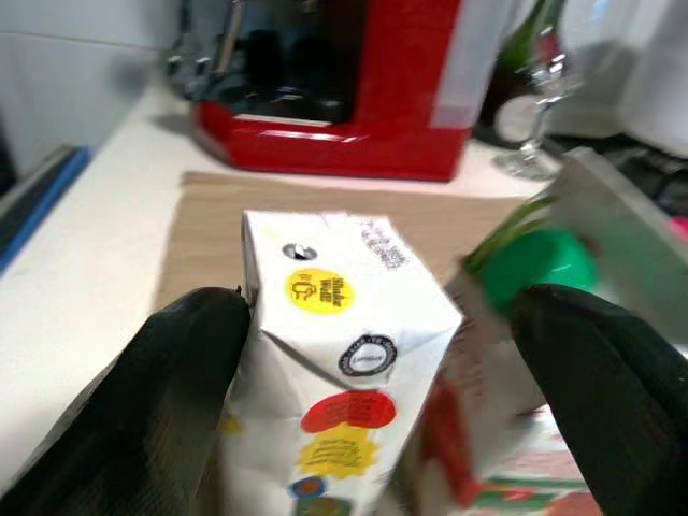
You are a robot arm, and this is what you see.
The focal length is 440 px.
From this vantage point, how far off is the spot at [535, 113] (mm)?
Answer: Looks like 458 mm.
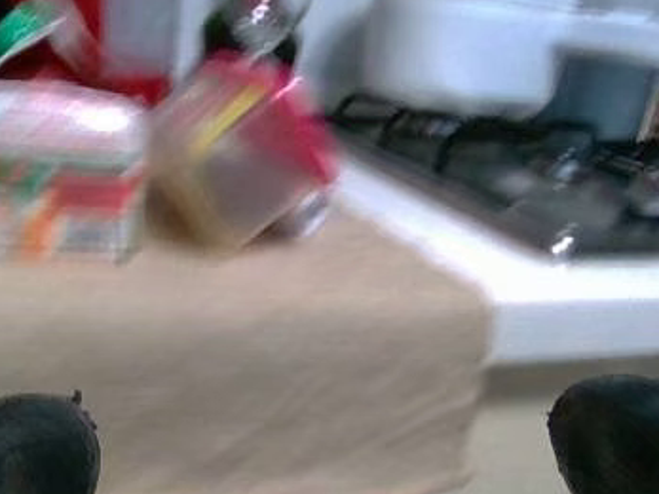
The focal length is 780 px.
From this vantage point, how far off is the flat white-and-red packet at [54, 170] (mm)?
Answer: Looks like 311 mm.
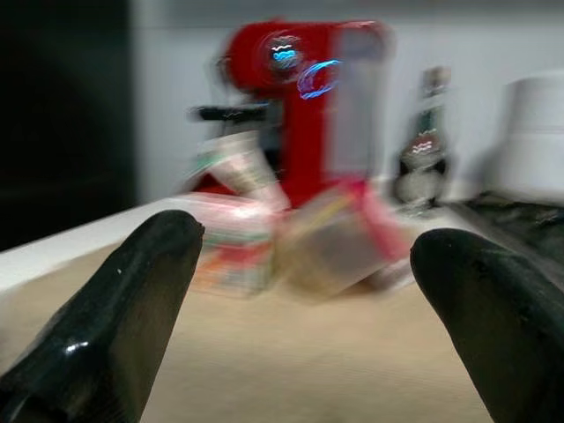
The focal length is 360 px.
From this vantage point, how far off is the spot at [509, 277] (mm)?
Answer: Looks like 67 mm.
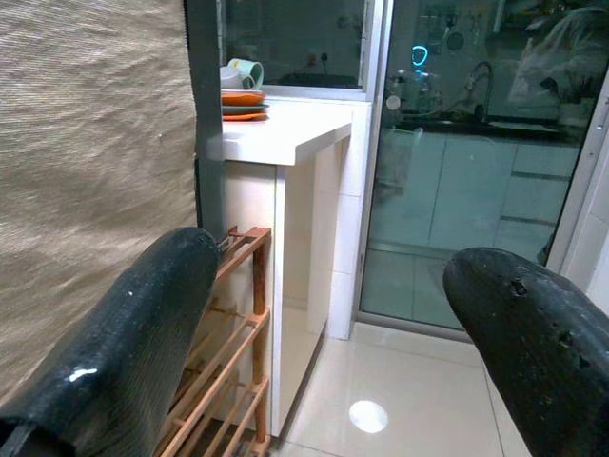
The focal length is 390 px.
From this vantage point, how far off is the mug at [245, 71] (mm)?
Answer: Looks like 927 mm.
